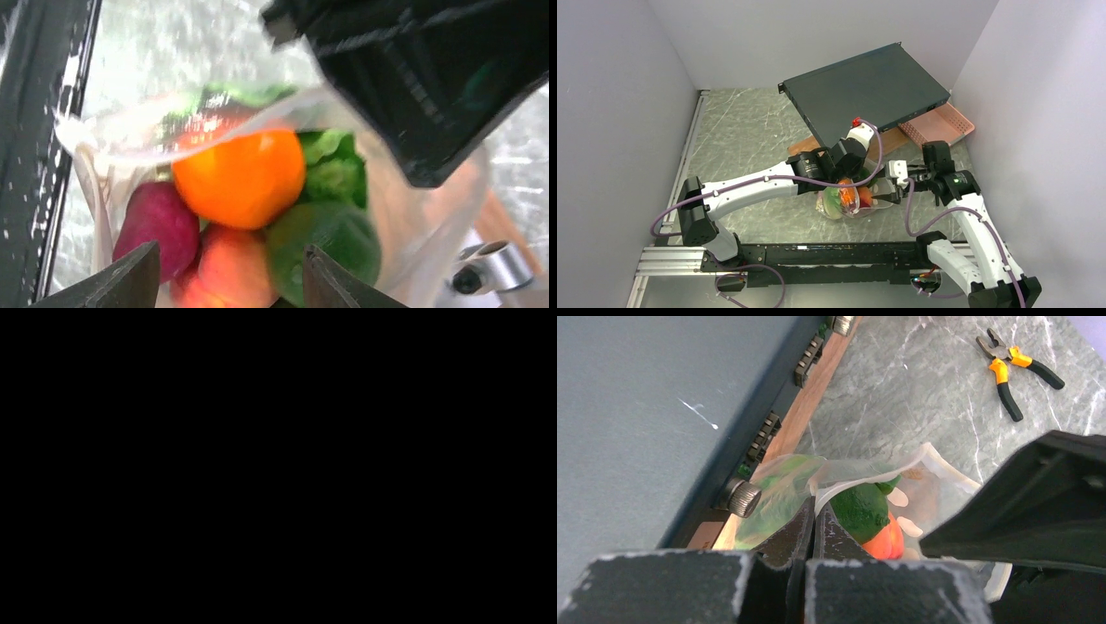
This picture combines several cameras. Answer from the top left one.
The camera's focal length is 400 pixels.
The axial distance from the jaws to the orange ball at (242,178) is 0.07 m.
